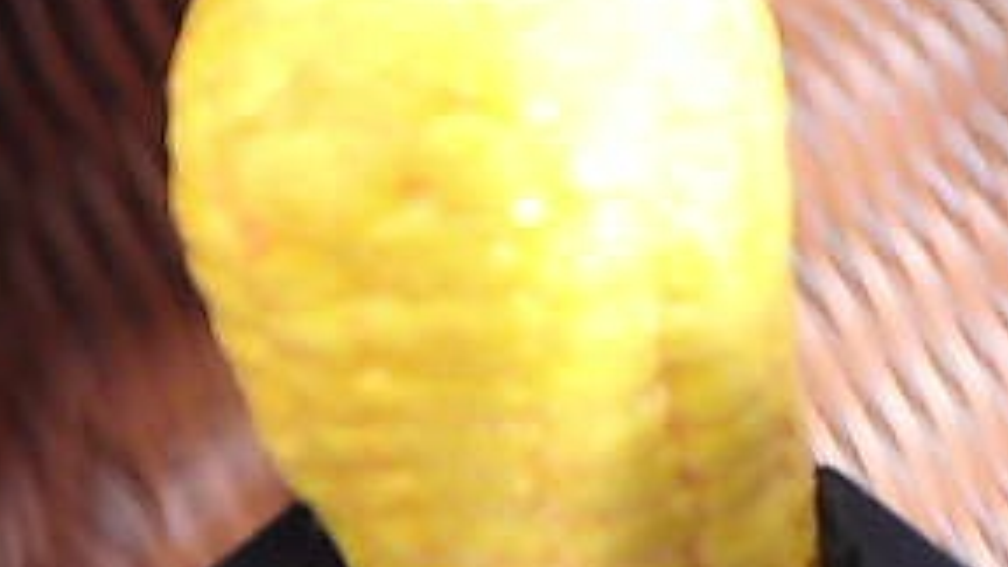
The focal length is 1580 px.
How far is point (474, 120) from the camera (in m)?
0.113
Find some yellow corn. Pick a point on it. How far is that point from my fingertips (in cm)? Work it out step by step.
Where the fingertips would meet: pixel (584, 522), depth ≈ 13.3 cm
Yellow corn: pixel (484, 197), depth ≈ 11.4 cm
Ahead = object depth − fingertip depth = 11.4 − 13.3 = -1.9 cm
Right of the fingertips ≈ -0.7 cm
Down from the fingertips ≈ -2.7 cm
Distance = √(ahead² + right² + down²) = √((-1.9)² + (-0.7)² + (-2.7)²) = 3.4 cm
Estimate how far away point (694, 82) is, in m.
0.119
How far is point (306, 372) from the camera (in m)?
0.124
